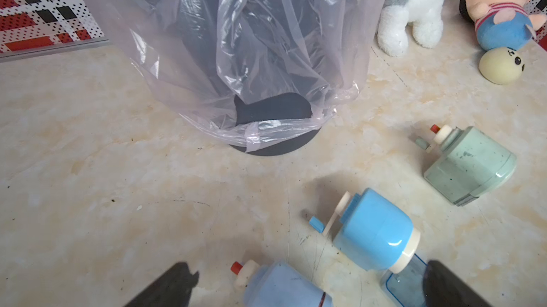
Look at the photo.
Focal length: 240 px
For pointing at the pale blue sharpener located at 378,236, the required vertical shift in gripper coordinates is down.
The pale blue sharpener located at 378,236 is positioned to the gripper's right.
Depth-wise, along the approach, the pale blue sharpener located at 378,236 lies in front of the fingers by 10.0 centimetres.
